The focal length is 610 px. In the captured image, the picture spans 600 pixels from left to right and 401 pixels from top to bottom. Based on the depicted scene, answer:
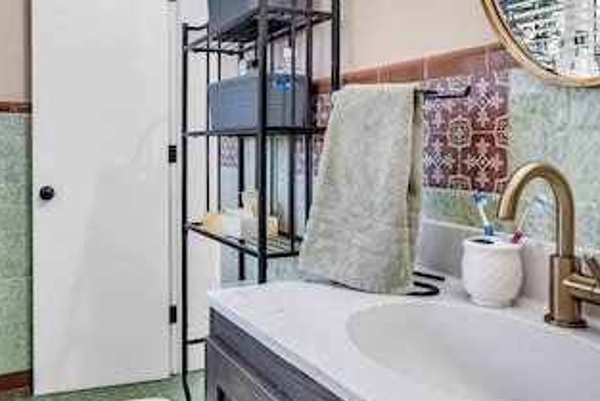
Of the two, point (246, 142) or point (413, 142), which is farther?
point (246, 142)

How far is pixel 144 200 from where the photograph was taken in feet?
9.15

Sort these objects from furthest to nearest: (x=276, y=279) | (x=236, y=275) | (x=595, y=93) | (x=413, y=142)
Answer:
1. (x=236, y=275)
2. (x=276, y=279)
3. (x=413, y=142)
4. (x=595, y=93)

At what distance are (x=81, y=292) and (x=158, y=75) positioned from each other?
1.03 metres

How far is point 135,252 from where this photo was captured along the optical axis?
110 inches

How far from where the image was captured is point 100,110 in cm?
267

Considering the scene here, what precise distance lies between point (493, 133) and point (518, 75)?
0.12 m

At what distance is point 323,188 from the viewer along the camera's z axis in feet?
4.24

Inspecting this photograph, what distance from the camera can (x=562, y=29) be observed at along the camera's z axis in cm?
100

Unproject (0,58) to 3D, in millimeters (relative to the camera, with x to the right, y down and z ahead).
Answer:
(-1354, -642, 2630)

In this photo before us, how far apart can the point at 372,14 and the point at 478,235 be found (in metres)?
0.60

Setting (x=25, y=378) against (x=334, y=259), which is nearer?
(x=334, y=259)

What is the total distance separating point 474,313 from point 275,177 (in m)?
1.04

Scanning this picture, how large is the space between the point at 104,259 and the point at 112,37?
1.01m

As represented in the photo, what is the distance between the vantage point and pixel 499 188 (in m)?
1.16

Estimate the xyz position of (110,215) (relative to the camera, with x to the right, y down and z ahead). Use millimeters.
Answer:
(-861, 63, 2733)

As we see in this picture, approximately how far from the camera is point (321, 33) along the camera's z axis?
1.69 metres

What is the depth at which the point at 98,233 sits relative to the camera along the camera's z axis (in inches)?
107

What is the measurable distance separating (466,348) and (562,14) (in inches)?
22.5

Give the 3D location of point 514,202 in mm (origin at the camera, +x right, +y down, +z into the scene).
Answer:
(299, -1, 875)

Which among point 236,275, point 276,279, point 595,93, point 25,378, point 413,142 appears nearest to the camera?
point 595,93

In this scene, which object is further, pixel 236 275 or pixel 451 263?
pixel 236 275

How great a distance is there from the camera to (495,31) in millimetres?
1109
